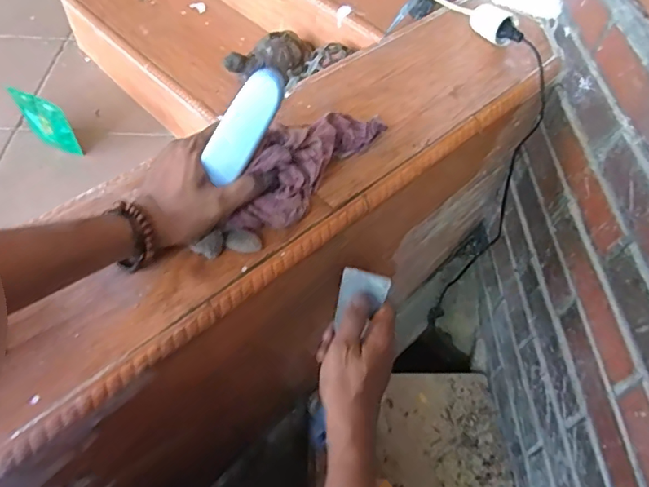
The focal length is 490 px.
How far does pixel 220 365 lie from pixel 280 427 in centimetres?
36.6

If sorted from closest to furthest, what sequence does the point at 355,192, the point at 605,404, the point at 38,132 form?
the point at 355,192
the point at 605,404
the point at 38,132

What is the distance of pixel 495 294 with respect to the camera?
0.875m

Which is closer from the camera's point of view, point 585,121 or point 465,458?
point 585,121

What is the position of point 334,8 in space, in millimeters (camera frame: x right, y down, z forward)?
(21, -496, 1041)

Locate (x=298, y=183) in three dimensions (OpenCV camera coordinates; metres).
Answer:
(-0.025, -0.059, 0.480)

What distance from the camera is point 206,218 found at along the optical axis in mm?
426

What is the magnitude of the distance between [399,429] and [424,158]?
0.485 meters

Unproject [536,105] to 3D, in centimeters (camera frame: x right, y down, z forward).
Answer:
(29.9, -19.4, 70.2)

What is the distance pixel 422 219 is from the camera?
69.2cm

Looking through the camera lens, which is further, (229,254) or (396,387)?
(396,387)

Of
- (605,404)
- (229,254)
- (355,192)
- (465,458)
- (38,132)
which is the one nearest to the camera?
(229,254)

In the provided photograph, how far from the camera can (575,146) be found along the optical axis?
0.655m

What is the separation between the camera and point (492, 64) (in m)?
0.680

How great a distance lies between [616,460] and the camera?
0.559 metres

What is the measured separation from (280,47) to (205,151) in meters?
0.699

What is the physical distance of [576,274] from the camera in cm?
64.1

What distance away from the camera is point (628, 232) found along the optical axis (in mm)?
554

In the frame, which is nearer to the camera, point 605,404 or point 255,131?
point 255,131

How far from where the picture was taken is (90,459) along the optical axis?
1.482 ft

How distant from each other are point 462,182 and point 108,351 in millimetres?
514

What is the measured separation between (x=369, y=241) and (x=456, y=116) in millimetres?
188

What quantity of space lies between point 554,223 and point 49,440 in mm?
648
